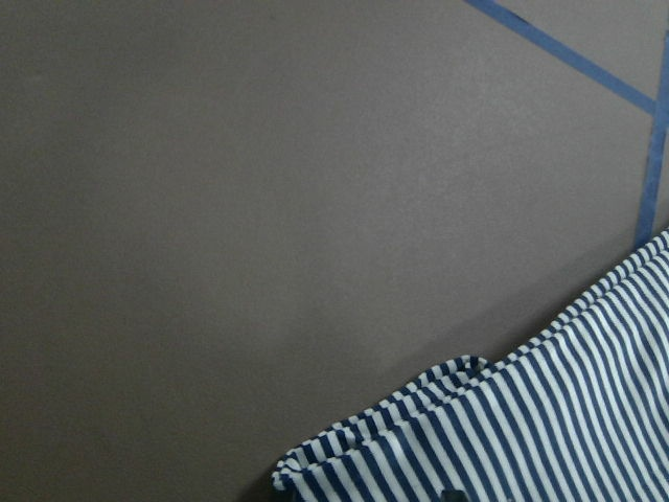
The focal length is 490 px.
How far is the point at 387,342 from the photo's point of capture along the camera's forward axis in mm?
189

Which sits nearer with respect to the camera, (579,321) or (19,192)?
(19,192)

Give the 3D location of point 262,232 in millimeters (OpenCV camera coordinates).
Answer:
(-27, -8, 183)

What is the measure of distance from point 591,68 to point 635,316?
0.13 meters

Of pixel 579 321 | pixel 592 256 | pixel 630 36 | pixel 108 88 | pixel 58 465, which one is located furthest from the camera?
pixel 630 36

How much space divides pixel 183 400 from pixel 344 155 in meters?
0.11

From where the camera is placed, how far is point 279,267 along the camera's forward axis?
0.18 metres

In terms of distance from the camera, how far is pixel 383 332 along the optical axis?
18.9 cm

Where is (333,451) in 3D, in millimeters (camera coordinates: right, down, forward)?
(0, 70, 172)

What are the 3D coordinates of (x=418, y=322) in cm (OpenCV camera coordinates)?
(3.3, 2.7, 19.4)

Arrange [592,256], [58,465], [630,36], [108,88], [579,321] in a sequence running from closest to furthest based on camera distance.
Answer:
[58,465], [108,88], [579,321], [592,256], [630,36]

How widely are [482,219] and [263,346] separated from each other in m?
0.11

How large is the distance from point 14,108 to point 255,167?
8.3 centimetres

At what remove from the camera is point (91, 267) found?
0.16 metres

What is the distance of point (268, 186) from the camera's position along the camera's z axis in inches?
7.37

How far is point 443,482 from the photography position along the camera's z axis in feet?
0.56

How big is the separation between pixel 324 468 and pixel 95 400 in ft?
0.26

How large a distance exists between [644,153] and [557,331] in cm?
12.0

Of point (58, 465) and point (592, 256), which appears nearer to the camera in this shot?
point (58, 465)

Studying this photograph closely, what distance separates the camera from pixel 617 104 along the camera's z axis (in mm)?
254

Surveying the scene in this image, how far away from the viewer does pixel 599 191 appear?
23.9 centimetres

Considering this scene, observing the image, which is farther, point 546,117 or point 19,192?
point 546,117

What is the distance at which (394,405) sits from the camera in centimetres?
18.2
